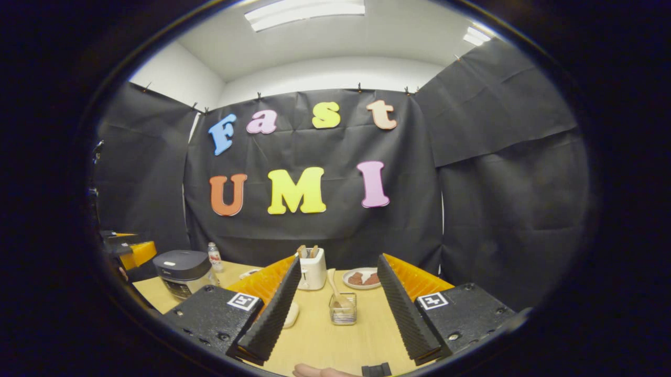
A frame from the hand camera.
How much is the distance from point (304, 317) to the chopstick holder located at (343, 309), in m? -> 0.158 metres
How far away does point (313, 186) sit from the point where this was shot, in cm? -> 100.8 centimetres
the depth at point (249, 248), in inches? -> 35.7 inches
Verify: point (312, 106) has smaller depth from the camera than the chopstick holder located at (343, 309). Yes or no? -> no
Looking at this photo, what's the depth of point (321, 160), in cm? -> 104.3 centimetres
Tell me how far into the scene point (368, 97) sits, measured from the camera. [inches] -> 44.3 inches
